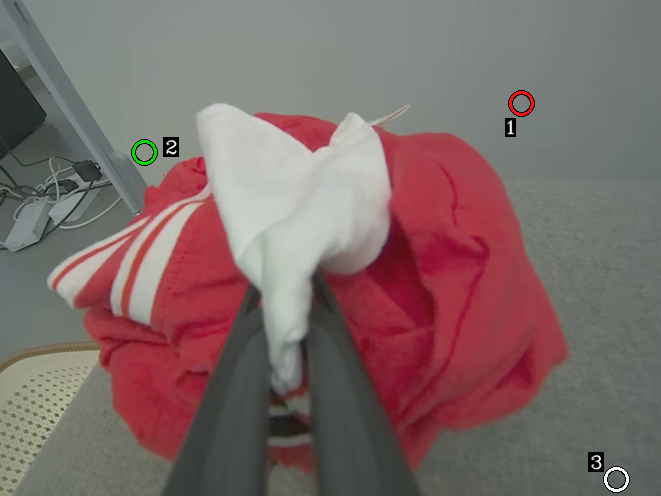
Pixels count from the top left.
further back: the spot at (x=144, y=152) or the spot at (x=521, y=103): The spot at (x=144, y=152)
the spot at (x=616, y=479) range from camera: 10.9 cm
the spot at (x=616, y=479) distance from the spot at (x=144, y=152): 74.7 cm
